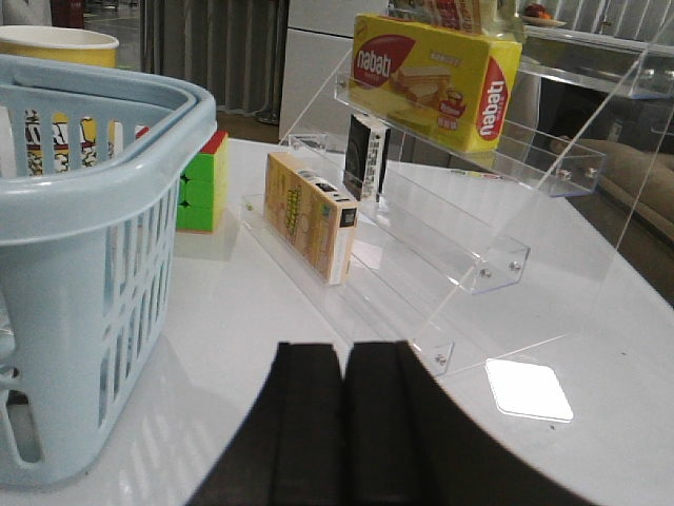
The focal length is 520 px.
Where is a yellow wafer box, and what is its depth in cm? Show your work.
Position in the image: (438, 81)
Opposite edges: (419, 133), (440, 28)
Size in pixels = sqrt((440 - 419)^2 + (133 - 28)^2) = 107 px
Physical size ≈ 9.1 cm
Depth = focal length * physical size / size in pixels = 520 * 9.1 / 107 = 44.2 cm
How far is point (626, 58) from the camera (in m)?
0.376
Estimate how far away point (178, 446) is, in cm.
31.5
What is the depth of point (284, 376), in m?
0.098
